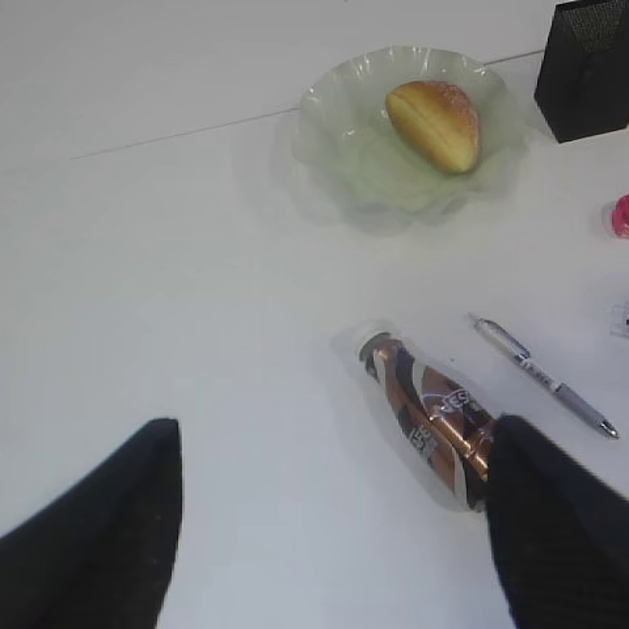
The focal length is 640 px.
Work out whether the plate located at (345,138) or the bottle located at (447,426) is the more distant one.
The plate
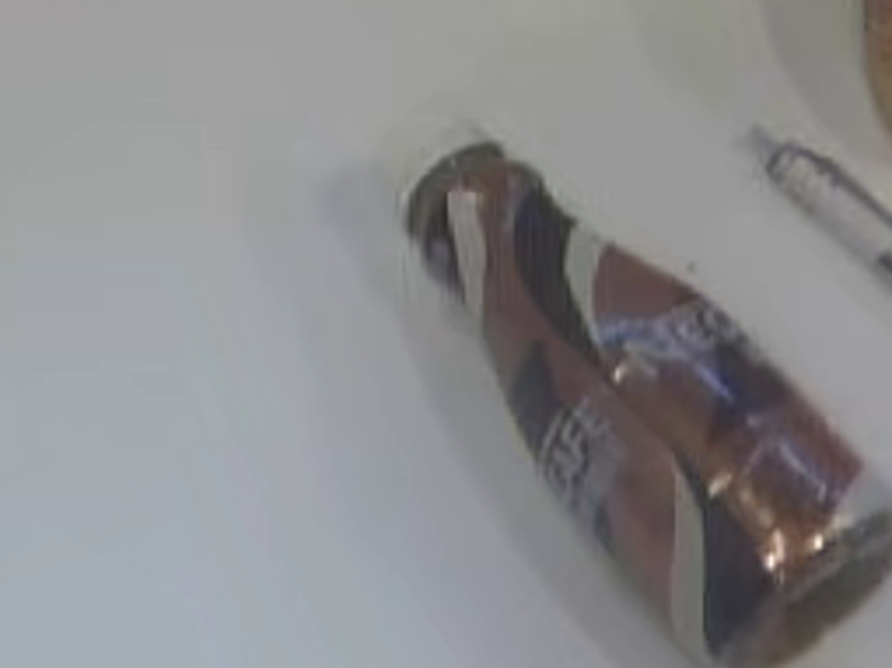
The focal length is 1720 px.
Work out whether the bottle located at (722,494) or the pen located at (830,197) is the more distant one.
The pen
